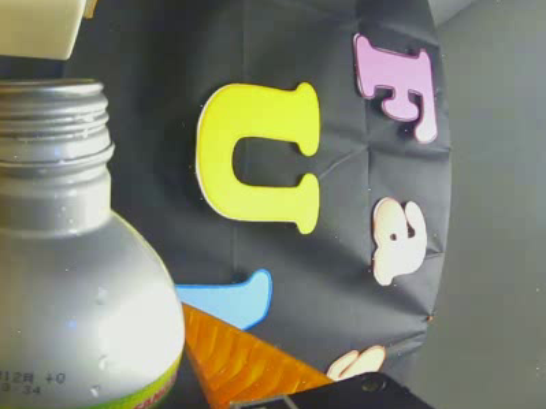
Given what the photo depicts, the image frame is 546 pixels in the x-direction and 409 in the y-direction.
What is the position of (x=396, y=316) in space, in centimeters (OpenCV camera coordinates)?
(35.7, 33.2, 112.4)

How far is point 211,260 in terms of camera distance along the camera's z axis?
782 millimetres

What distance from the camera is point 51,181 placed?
0.078 metres

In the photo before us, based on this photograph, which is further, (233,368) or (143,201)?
(143,201)

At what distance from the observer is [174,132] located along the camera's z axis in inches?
28.87

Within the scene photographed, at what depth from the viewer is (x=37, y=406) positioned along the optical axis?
76mm

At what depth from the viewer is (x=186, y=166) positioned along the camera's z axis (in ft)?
2.448

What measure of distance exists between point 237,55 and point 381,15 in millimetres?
536

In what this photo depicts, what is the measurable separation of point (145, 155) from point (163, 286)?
0.644 metres

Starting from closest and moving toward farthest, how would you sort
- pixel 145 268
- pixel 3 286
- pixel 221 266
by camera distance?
pixel 3 286 < pixel 145 268 < pixel 221 266

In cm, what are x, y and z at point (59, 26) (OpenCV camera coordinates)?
(-19.3, -19.5, 35.8)

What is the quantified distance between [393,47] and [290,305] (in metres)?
0.761

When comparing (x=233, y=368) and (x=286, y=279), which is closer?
(x=233, y=368)

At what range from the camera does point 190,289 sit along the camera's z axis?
75.9cm

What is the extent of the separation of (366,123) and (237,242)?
0.446 meters

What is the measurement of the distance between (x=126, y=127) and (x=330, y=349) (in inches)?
28.04

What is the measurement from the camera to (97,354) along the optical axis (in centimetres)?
8.2

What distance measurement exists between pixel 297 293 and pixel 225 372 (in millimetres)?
811

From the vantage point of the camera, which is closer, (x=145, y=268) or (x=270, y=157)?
(x=145, y=268)

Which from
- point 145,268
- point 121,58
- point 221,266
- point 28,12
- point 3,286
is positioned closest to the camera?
point 3,286

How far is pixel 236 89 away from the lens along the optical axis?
0.798m

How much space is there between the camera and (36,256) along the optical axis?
0.259 ft

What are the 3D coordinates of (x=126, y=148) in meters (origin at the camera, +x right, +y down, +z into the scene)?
(-0.236, -0.104, 0.691)
